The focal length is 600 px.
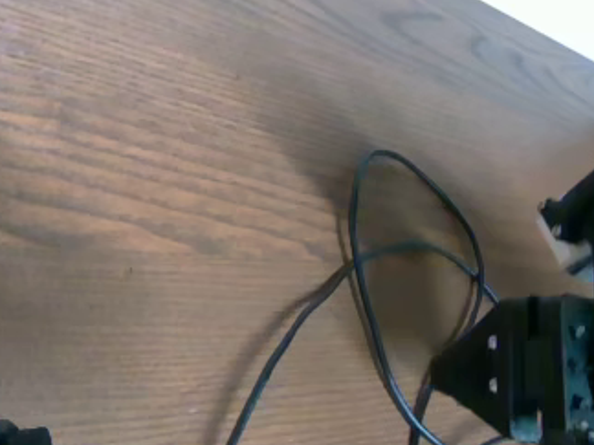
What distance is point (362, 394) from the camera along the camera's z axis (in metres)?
0.35

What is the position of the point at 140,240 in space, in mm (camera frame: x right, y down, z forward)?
(-81, 10, 307)

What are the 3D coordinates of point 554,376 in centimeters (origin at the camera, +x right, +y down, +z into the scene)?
(11.4, 6.8, 26.0)

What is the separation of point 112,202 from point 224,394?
0.11 metres

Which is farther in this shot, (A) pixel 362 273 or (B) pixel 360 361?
(A) pixel 362 273

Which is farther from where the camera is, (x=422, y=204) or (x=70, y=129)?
(x=422, y=204)

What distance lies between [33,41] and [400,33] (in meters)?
0.35

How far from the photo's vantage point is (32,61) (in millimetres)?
313

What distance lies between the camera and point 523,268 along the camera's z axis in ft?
1.73

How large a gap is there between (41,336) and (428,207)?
31.2cm

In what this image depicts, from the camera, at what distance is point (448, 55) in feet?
1.98

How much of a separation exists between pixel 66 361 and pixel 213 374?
0.07 metres

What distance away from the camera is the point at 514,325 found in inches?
10.89

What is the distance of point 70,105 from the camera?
0.32 m

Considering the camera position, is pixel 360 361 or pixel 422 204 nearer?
pixel 360 361

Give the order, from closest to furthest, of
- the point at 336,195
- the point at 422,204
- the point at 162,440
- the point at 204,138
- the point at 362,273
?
the point at 162,440 < the point at 204,138 < the point at 362,273 < the point at 336,195 < the point at 422,204

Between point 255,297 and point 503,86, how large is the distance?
446mm

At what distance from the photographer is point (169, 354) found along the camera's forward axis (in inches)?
11.41

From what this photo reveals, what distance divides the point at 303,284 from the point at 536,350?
0.463 feet

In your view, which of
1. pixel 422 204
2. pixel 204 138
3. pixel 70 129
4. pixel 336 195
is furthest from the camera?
pixel 422 204

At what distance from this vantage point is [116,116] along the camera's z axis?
0.33 meters

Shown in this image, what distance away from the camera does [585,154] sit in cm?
72.8

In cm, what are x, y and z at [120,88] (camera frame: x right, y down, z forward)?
(-10.0, -7.5, 34.0)
